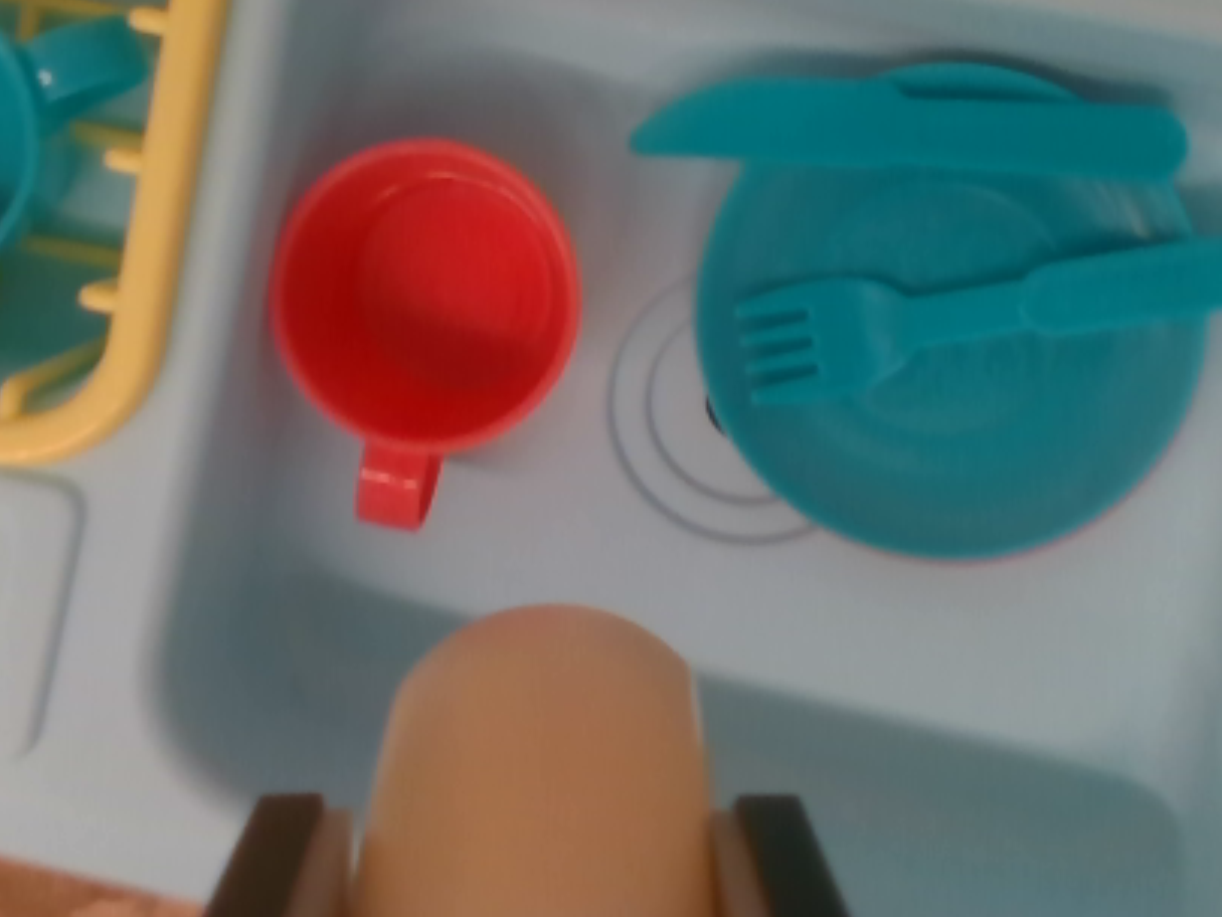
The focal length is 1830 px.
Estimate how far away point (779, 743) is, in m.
0.383
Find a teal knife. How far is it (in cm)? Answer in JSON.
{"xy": [758, 122], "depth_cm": 36.3}
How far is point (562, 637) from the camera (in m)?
0.164
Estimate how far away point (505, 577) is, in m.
0.391
